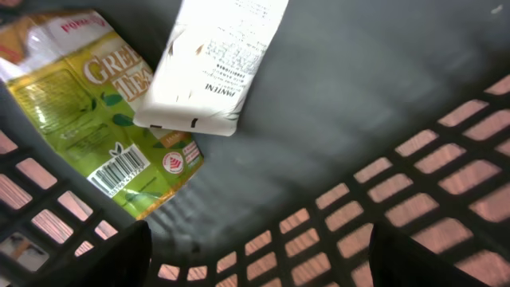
> vertical offset of the white bottle @ (224, 31) from the tool axis in the end effector's frame?
6.5 centimetres up
> In gripper-forward terms, how far away is the white bottle @ (224, 31) from the tips?
8.6 centimetres
> does the gripper need to shift left to line up with the white bottle @ (224, 31)
(yes/no)
Yes
